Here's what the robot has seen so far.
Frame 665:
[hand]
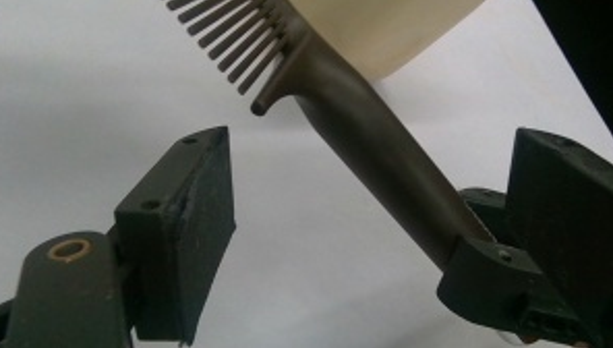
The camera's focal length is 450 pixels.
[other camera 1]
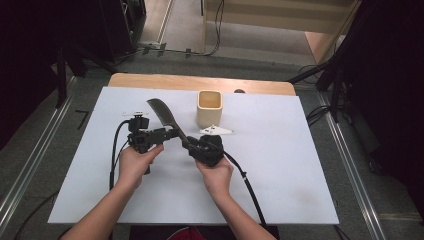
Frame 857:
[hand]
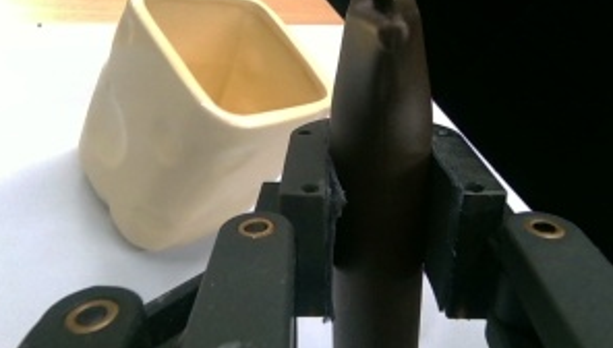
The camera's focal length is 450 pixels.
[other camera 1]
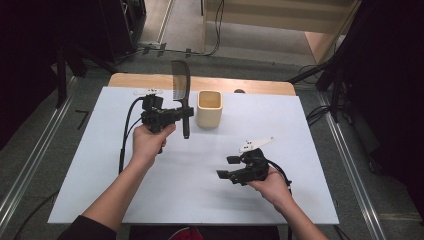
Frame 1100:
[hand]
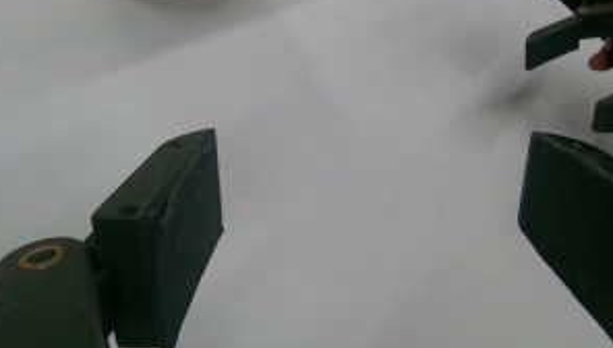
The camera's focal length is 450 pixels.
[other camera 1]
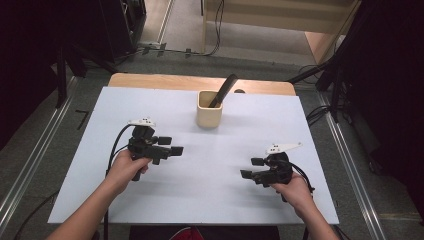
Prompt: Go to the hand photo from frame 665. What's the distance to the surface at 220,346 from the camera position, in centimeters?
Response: 16.5cm

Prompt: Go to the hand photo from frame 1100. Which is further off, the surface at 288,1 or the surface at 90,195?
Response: the surface at 288,1

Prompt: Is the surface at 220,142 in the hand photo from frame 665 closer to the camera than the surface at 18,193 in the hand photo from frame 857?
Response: yes

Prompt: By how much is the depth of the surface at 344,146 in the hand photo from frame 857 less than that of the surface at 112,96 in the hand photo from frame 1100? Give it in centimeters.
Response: 10.3cm

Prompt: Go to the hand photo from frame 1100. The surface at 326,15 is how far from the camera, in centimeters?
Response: 28.1cm

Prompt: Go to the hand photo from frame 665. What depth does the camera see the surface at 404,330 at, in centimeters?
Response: 21.4cm

